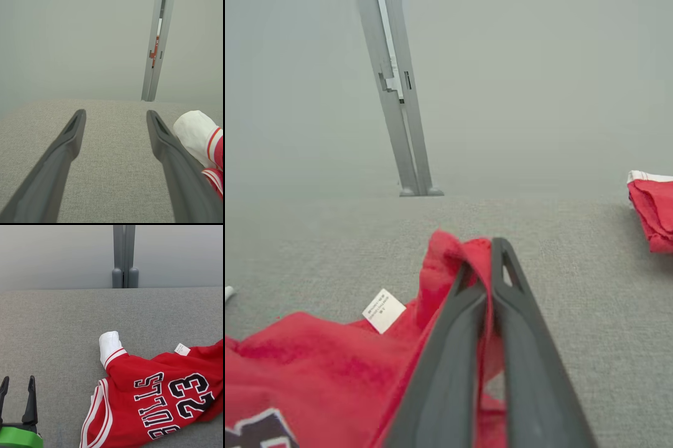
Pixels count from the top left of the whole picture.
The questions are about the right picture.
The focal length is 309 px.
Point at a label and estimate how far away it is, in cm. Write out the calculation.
Position in the image: (384, 309)
Edge pixels: (371, 324), (394, 298)
Size in pixels = sqrt((394 - 371)**2 + (324 - 298)**2) = 35 px
True size ~ 2.7 cm
Depth = focal length * true size / size in pixels = 309 * 2.7 / 35 = 23.8 cm
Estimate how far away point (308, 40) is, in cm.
59.8
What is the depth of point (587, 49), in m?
0.58
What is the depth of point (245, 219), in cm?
41.7
